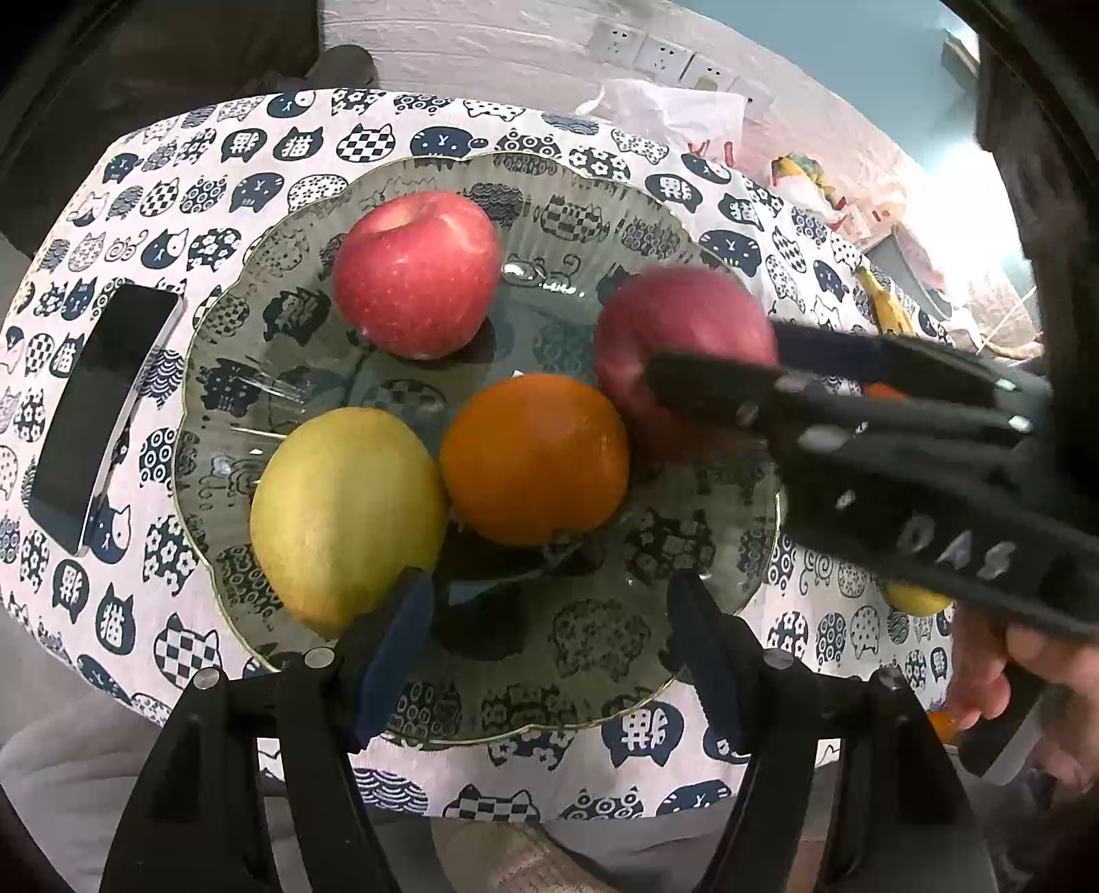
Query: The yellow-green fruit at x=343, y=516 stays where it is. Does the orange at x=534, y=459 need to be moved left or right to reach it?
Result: left
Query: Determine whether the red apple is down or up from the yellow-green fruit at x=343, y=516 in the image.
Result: up
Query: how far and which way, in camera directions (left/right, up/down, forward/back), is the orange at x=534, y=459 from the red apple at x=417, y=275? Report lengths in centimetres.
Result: right 4.3 centimetres; down 6.6 centimetres; back 1.3 centimetres
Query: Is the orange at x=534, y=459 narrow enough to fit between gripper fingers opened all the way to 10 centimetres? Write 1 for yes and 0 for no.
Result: 1
